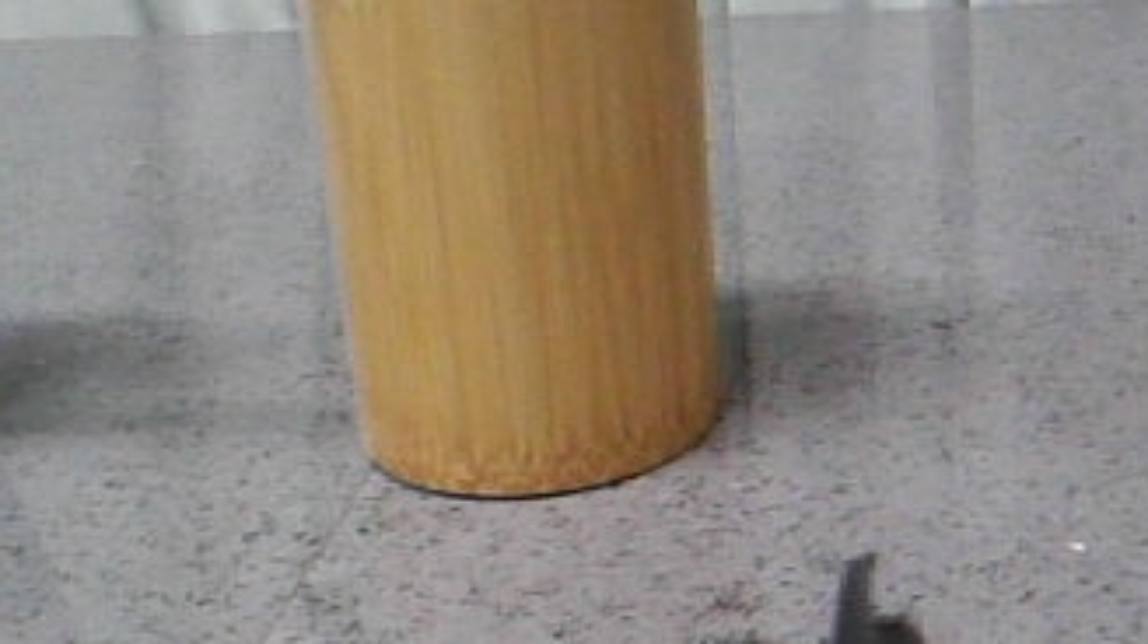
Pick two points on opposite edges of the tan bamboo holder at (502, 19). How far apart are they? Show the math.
Real span ≈ 7.6 cm
Edge pixels: (329, 171), (705, 129)
Apparent span = √((705 - 329)² + (171 - 129)²) = 378 px
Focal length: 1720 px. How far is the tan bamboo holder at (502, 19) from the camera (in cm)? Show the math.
Depth = focal length · real span / apparent span = 1720 · 7.6 / 378 = 34.6 cm
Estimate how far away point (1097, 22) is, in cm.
72.8
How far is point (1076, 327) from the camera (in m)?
0.429
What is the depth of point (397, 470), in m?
0.367
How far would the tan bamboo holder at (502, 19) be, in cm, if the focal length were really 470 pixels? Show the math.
Depth = focal length · real span / apparent span = 470 · 7.6 / 378 = 9.4 cm
